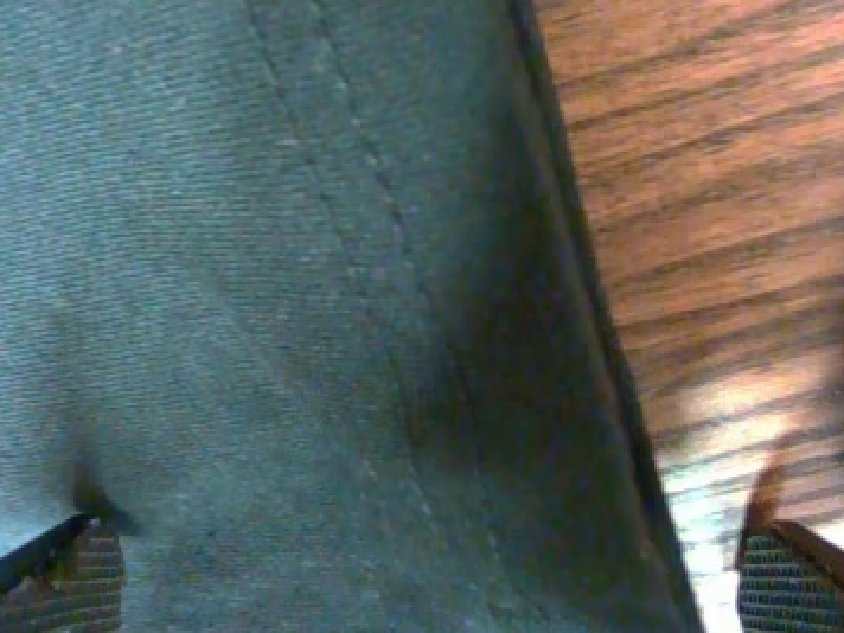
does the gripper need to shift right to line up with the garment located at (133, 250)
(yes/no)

No.

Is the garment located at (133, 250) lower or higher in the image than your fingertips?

Higher.

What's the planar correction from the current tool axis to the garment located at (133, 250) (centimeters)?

Left 3.4 cm, up 3.7 cm.

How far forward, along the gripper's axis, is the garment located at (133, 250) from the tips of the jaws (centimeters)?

1.0 cm.

